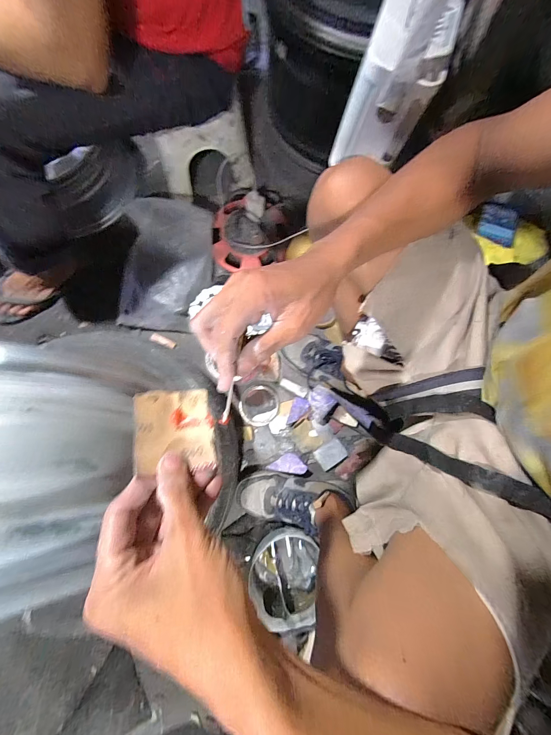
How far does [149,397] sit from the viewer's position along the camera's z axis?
9.10 inches

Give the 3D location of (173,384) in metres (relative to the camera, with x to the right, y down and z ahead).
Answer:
(-0.193, 0.031, 0.551)

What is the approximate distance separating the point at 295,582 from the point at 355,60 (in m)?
1.021

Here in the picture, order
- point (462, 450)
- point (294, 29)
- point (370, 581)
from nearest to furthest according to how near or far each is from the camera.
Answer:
point (370, 581)
point (462, 450)
point (294, 29)

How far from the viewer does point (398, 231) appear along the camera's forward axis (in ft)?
0.969

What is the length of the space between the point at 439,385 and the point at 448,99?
1.290 ft

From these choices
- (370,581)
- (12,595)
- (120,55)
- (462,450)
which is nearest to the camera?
(12,595)

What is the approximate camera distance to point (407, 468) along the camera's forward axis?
0.406 m

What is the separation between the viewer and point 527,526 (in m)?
0.328

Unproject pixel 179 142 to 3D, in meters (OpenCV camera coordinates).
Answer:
(-0.210, -0.493, 0.642)

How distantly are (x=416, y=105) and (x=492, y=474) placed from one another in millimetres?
463

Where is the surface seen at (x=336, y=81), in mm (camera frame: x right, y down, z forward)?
(121, -569, 582)

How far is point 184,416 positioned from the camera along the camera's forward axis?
0.240 metres

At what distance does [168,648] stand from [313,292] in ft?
0.808

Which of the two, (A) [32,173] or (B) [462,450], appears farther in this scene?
(A) [32,173]

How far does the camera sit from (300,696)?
0.152 meters

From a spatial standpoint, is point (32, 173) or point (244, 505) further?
point (244, 505)

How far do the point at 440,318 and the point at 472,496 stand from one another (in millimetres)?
222

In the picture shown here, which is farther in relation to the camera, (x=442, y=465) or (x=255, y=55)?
(x=255, y=55)

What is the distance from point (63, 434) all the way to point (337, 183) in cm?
40.9

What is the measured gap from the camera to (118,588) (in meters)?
0.159

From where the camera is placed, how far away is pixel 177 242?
68.9cm

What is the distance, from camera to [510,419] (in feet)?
0.946
